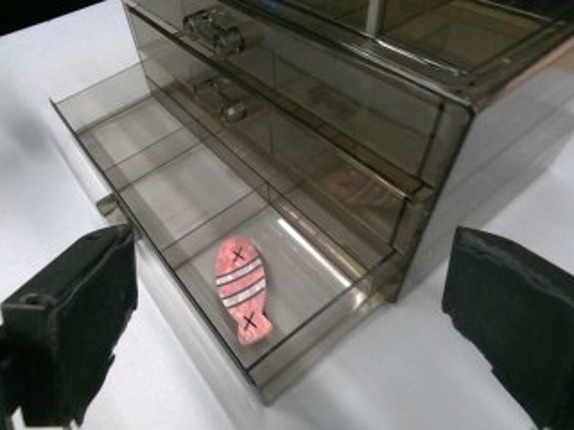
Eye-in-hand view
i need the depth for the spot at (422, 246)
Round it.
It's 15 cm away.
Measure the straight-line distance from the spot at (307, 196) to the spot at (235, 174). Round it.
That's roughly 5 cm.
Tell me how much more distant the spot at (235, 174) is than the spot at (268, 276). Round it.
Around 4 cm, I think.
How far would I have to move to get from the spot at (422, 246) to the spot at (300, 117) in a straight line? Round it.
Roughly 7 cm in a straight line.
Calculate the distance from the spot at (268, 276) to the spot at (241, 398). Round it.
Looks like 6 cm.
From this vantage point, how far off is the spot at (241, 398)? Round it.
I'd say 15 cm.
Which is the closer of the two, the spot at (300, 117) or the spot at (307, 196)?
The spot at (300, 117), by the look of it.
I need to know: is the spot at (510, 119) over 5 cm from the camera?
yep
